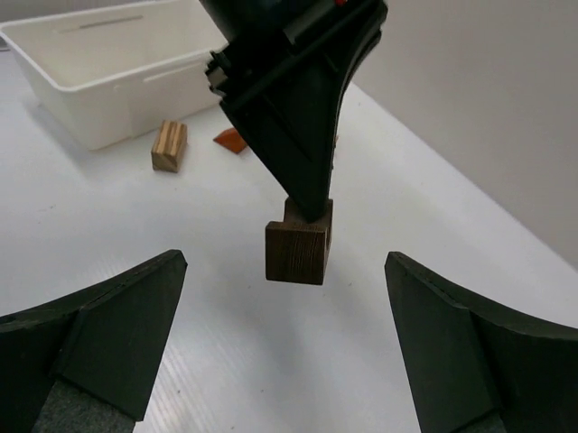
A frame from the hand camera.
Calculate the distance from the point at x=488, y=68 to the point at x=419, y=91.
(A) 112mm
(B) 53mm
A
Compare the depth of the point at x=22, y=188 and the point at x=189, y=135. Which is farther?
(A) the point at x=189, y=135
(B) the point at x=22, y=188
A
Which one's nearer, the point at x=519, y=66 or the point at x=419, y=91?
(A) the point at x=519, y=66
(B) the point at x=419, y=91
A
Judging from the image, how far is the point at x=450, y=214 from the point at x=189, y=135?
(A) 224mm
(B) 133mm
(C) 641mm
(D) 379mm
D
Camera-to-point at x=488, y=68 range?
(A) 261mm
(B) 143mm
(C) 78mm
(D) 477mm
D
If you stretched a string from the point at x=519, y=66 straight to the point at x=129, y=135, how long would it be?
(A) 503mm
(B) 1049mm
A
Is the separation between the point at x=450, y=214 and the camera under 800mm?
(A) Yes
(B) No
A
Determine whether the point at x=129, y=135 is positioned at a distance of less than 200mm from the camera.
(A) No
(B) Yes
A
